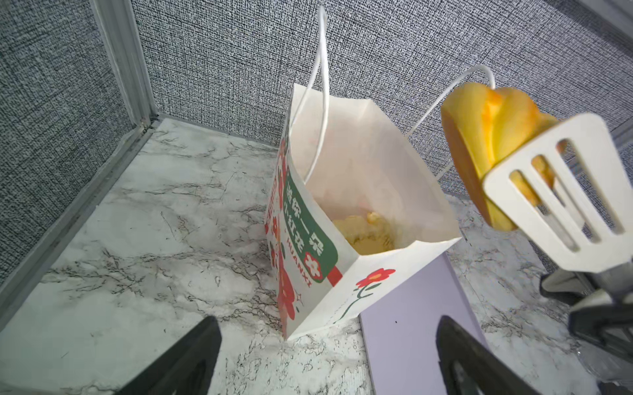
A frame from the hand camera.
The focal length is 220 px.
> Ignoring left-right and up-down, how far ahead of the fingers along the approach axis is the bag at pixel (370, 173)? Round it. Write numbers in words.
twenty-four centimetres
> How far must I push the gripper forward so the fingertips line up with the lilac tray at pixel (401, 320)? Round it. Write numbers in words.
twenty-one centimetres
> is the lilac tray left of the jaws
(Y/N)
N
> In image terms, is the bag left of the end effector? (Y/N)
N
